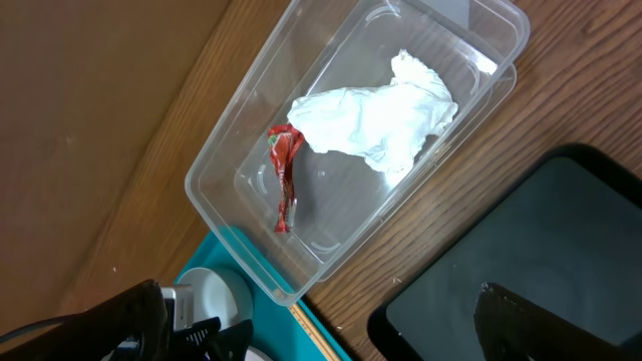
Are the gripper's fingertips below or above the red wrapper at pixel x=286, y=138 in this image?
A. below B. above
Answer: A.
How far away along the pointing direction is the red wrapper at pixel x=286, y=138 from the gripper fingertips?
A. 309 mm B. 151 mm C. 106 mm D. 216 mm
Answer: A.
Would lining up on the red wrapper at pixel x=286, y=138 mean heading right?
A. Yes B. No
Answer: B.
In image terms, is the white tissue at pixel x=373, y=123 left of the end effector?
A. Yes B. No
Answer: B.
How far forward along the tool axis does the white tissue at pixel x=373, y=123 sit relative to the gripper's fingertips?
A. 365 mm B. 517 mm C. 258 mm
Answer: C.
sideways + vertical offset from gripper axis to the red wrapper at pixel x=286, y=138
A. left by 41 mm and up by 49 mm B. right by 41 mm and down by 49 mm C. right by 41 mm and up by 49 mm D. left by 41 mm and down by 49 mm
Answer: D.
